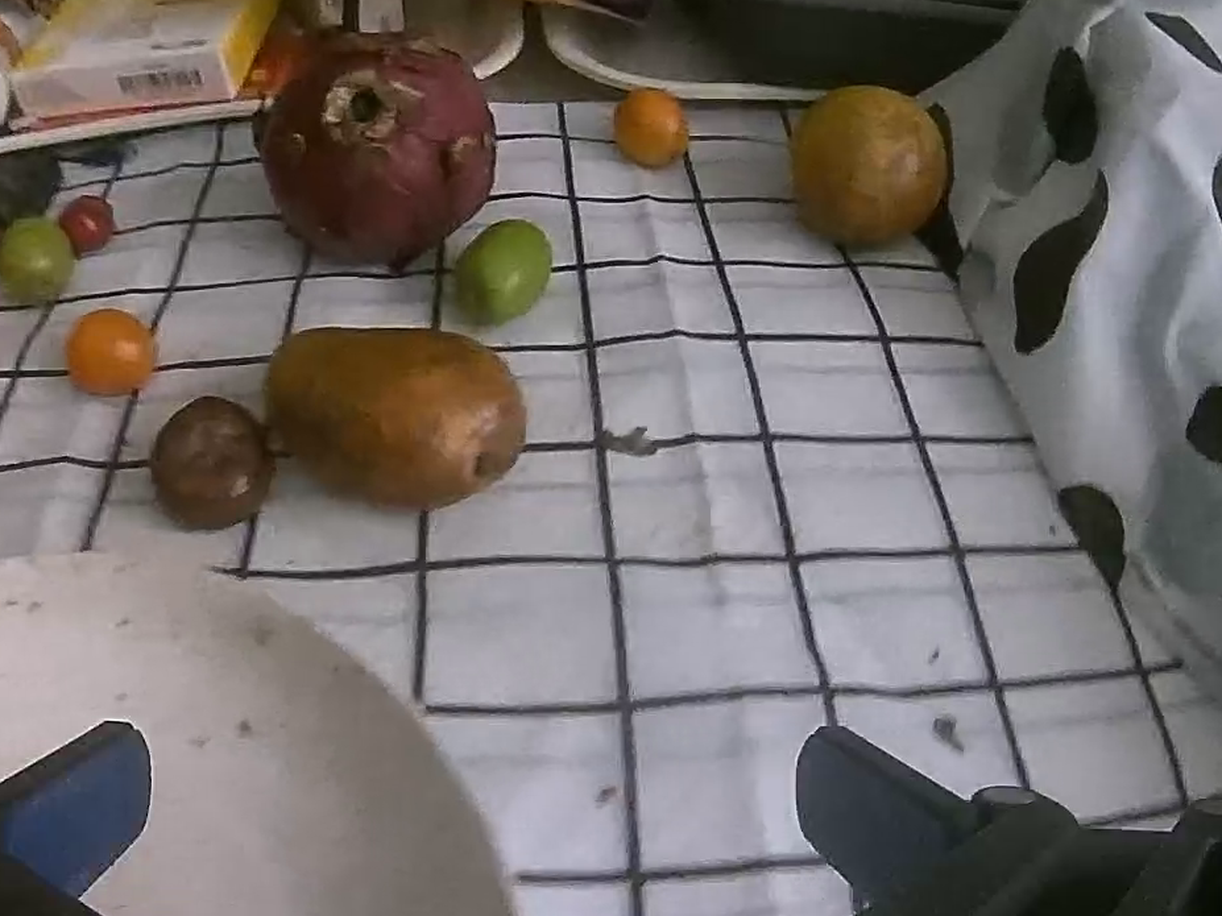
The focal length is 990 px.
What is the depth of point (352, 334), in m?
0.25
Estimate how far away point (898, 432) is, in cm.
26.2
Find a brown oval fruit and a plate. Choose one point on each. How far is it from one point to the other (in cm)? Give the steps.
Brown oval fruit: pixel (214, 465), depth ≈ 24.9 cm
Plate: pixel (309, 853), depth ≈ 18.9 cm
Gap in the image plane ≈ 8.7 cm
Depth gap = 24.9 - 18.9 = 6.0 cm
Total distance = sqrt(gap in the image plane^2 + depth gap^2) = sqrt(8.7^2 + 6.0^2) = 10.6 cm
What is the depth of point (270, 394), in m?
0.26
